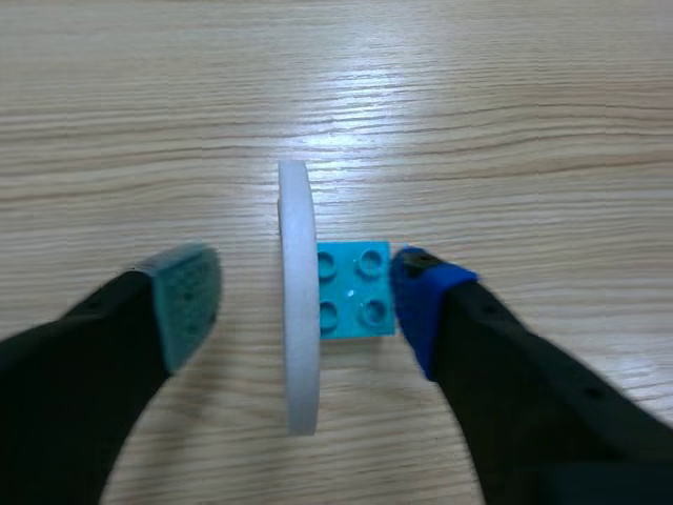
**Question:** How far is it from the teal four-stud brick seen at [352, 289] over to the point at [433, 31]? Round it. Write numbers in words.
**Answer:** five inches

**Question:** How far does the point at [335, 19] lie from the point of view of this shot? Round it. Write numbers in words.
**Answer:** seven inches

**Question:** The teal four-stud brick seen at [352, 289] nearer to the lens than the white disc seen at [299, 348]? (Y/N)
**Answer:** N

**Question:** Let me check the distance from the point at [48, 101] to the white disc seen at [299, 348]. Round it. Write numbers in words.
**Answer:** six inches

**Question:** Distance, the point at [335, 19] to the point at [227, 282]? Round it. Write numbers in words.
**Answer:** five inches

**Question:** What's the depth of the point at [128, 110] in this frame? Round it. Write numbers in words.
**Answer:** seven inches

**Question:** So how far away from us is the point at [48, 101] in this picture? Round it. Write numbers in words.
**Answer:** six inches

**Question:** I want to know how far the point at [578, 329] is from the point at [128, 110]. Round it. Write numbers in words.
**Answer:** eight inches

